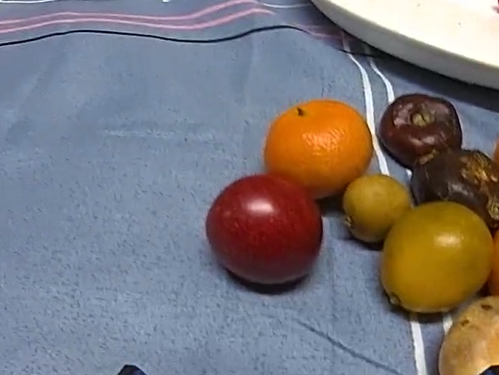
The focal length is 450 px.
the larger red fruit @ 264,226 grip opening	39 millimeters.
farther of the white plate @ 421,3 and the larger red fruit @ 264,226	The white plate.
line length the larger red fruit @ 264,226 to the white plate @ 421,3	291 millimeters.
